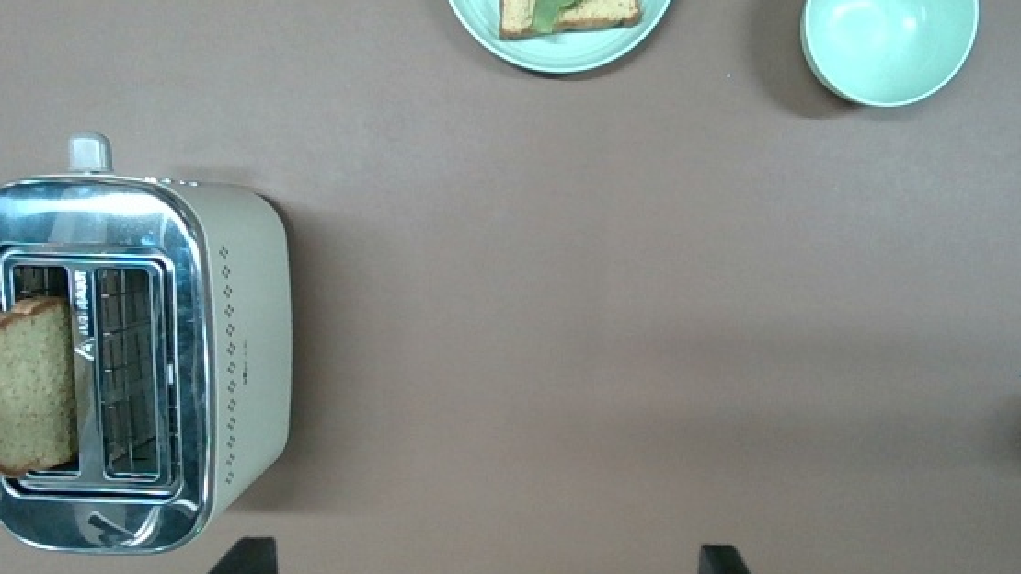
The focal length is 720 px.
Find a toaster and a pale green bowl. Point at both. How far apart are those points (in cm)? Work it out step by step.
Toaster: pixel (170, 269), depth ≈ 44.7 cm
Pale green bowl: pixel (889, 15), depth ≈ 58.6 cm
Gap in the image plane ≈ 56.8 cm
Depth gap = 58.6 − 44.7 = 13.9 cm
Total distance = √(gap in the image plane² + depth gap²) = √(56.8² + 13.9²) = 58.5 cm
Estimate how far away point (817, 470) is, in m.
0.651
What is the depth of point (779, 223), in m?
0.622
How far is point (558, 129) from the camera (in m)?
0.610
